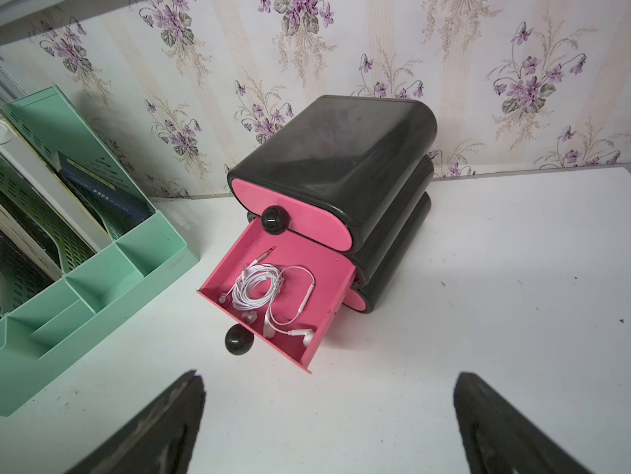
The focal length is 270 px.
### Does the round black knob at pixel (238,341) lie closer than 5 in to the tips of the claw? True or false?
False.

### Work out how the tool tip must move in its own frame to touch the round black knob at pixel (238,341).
Left: 3.6 in, then down: 5.2 in, then forward: 5.6 in.

